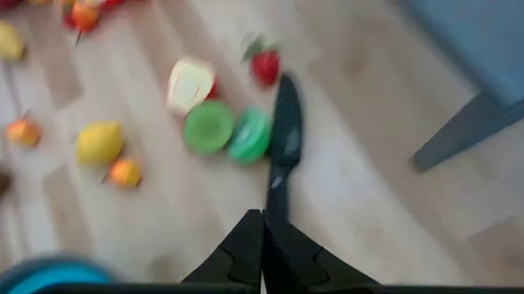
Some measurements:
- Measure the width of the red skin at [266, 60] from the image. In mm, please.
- Close to 28 mm.
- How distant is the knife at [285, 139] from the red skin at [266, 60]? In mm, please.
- approx 82 mm
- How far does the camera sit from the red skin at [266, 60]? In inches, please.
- I'd say 11.8 in.
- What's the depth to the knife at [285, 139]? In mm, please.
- I'd say 290 mm.
